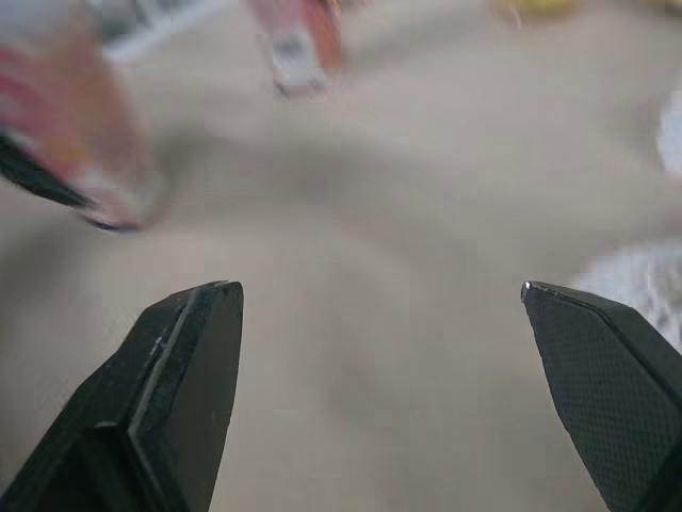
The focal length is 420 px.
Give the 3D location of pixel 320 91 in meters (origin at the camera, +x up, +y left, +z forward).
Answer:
(0.140, 0.018, 0.358)

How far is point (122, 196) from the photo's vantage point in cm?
27.3

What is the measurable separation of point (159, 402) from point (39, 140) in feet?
0.786

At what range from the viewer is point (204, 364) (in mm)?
69

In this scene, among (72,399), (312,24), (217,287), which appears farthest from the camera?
(312,24)

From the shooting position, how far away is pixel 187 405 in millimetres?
61

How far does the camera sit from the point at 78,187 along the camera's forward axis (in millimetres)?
258

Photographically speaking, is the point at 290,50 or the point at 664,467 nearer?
the point at 664,467

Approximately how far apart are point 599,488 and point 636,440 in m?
0.015

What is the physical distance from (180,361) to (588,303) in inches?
2.83

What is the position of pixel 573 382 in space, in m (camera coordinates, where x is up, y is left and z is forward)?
(-0.025, -0.045, 0.080)

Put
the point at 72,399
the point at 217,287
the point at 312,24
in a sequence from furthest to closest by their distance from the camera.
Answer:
1. the point at 312,24
2. the point at 217,287
3. the point at 72,399

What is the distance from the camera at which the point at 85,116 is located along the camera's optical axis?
0.769 feet

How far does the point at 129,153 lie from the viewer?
10.49 inches

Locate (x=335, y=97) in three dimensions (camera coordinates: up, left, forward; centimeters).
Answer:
(12.9, 0.5, 34.2)

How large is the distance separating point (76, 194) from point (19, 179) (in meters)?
0.029

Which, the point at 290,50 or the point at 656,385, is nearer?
the point at 656,385

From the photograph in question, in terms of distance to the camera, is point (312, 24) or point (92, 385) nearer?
point (92, 385)

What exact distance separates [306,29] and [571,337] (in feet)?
1.059

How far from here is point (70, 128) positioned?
232 millimetres

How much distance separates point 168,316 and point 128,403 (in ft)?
0.061

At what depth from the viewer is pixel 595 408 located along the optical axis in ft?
0.240

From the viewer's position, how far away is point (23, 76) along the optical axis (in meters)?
0.197
